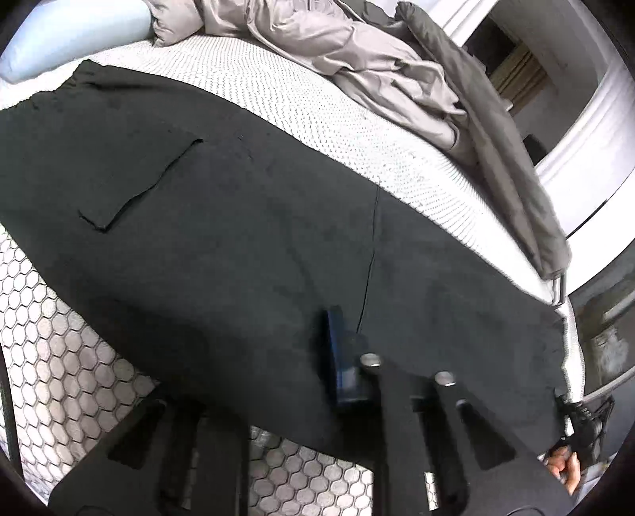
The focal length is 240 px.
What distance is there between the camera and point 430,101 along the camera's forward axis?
429mm

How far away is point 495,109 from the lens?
397 millimetres

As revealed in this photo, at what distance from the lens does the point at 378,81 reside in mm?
417

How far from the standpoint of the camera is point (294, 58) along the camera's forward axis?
0.43 m

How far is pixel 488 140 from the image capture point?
0.44 m

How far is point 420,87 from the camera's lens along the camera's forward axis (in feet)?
1.38

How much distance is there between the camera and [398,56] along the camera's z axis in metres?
0.39

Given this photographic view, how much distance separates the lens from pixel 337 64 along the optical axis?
42.0 cm

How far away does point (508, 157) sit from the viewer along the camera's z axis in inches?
16.20
